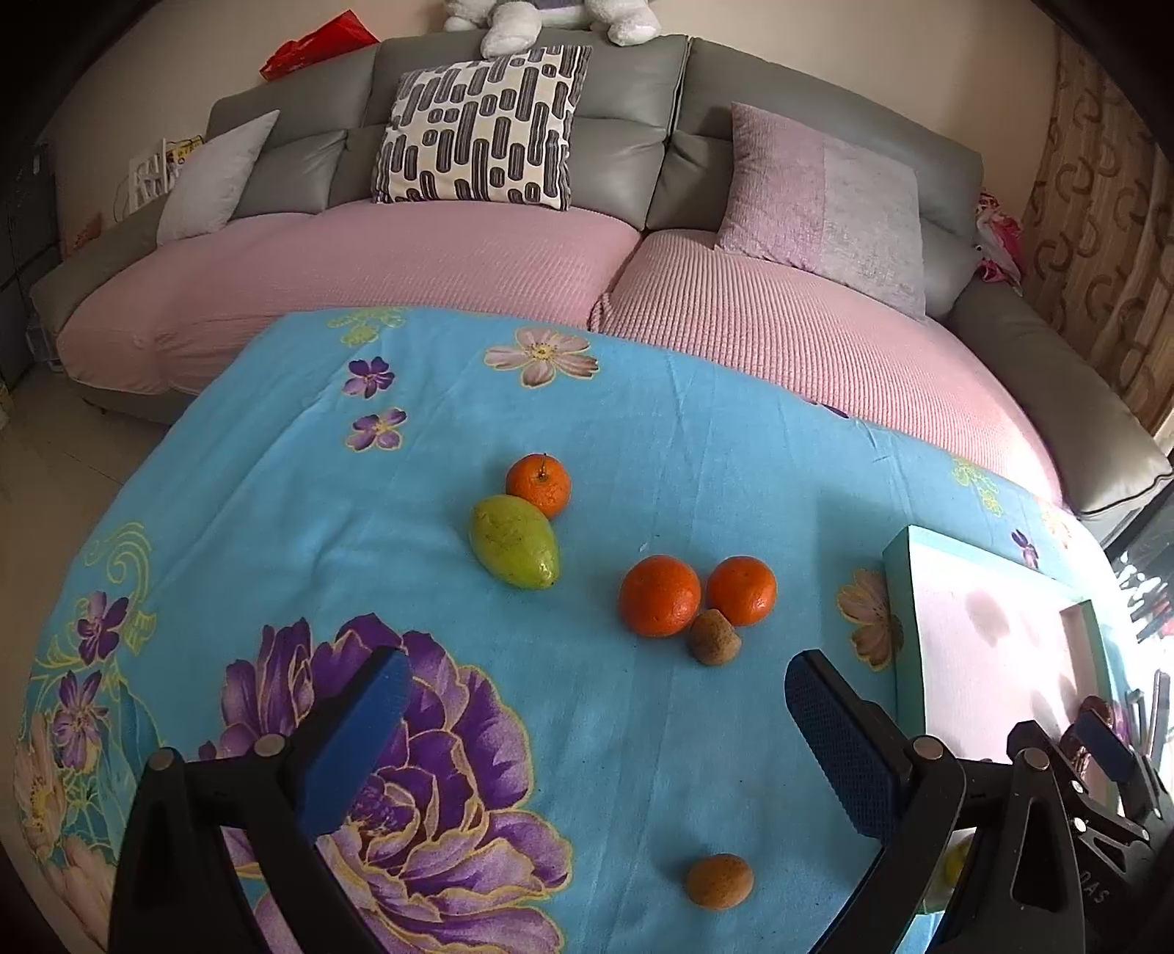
Q: Say which is nearer to the lens: the small orange at pixel (662, 588) or the brown nut-like fruit at pixel (719, 882).
A: the brown nut-like fruit
B: the small orange
A: A
Q: What's the distance to the yellow-green fruit at pixel (511, 538) from the camera position?
A: 0.81 m
B: 1.61 m
C: 0.41 m
D: 0.21 m
A: D
Q: Planning a pinch grasp on the yellow-green fruit at pixel (511, 538): how wide is it?
A: 0.02 m
B: 0.03 m
C: 0.04 m
A: C
Q: how wide would u say the small orange at pixel (662, 588) is
A: 0.04 m
B: 0.07 m
A: A
Q: Measure how far the yellow-green fruit at pixel (511, 538) and the small orange at pixel (662, 588) are from each other.
A: 0.14 m
B: 0.07 m
A: B
